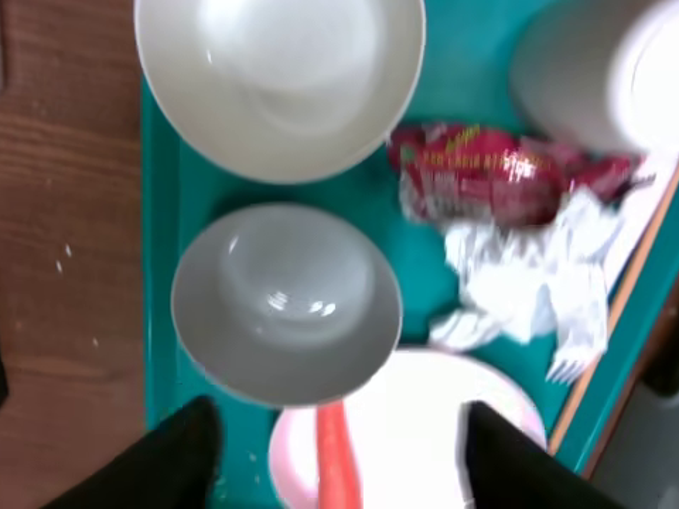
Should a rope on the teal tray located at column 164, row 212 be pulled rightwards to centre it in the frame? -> yes
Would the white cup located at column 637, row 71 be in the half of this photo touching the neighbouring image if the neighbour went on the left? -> no
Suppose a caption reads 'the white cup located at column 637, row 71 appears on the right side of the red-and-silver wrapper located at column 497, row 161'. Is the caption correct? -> yes
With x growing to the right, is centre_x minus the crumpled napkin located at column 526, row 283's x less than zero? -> yes
